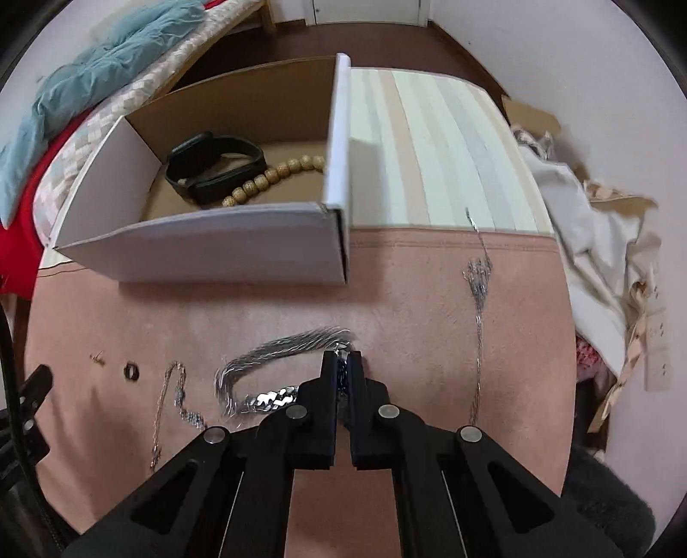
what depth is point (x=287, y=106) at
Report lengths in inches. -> 5.7
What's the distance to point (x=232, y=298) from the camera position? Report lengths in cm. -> 14.5
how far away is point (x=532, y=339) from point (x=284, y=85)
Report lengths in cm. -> 22.0
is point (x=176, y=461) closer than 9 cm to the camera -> yes
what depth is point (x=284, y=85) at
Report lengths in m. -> 0.128
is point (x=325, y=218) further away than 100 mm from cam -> no
